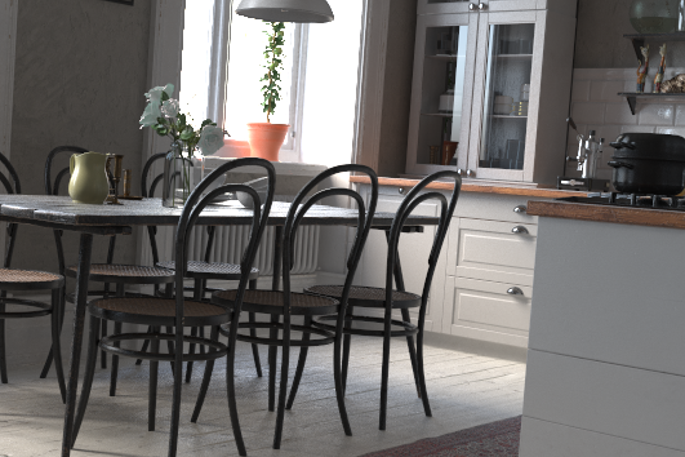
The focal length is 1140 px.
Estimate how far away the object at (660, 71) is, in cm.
583.9
